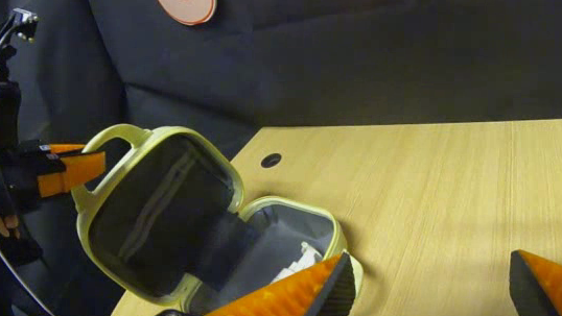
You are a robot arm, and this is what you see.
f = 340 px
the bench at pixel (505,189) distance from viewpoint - 0.448 m
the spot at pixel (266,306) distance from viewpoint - 0.116 m
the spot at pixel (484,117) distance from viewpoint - 0.562 m
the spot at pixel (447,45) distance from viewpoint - 0.467 m
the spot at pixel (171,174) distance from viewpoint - 0.497 m
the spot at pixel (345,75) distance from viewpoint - 0.636 m
